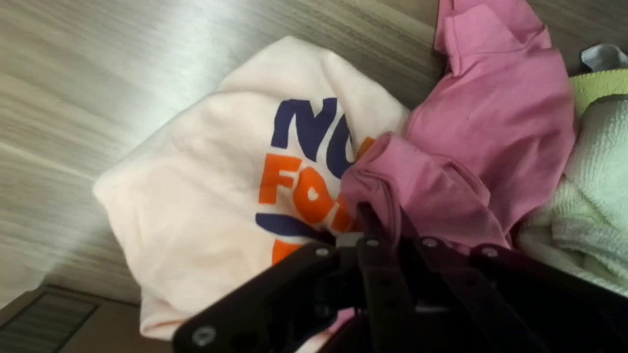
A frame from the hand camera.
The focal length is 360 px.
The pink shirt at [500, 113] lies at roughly 19.6 cm from the camera.
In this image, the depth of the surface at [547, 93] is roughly 20.0 cm.
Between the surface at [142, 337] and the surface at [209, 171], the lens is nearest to the surface at [209, 171].
